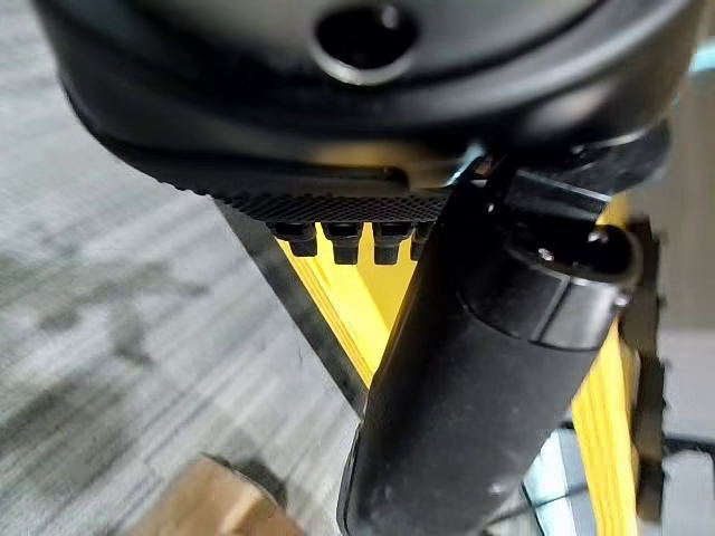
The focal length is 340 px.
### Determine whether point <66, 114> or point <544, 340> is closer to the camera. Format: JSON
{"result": "point <544, 340>"}

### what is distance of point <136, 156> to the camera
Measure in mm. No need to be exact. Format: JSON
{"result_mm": 61}

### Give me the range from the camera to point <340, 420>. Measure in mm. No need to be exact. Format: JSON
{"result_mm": 927}

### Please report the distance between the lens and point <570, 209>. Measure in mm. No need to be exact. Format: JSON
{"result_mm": 61}

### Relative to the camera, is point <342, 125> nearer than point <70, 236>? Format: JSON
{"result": true}

